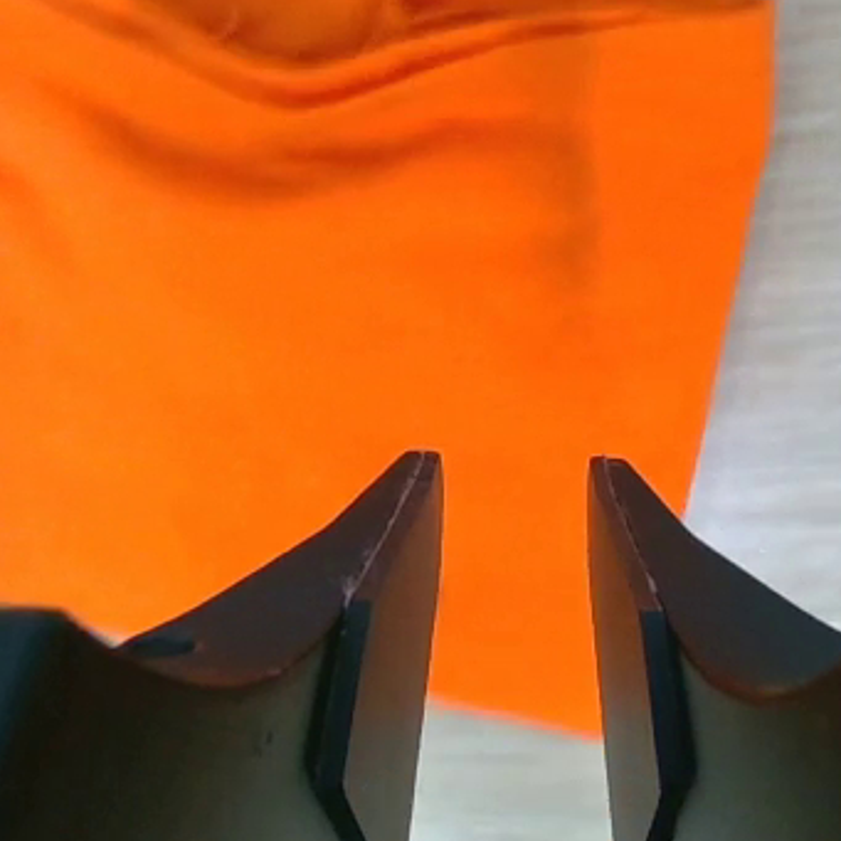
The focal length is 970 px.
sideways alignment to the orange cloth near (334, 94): 0.04 meters to the left.
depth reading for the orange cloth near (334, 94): 0.23 meters.
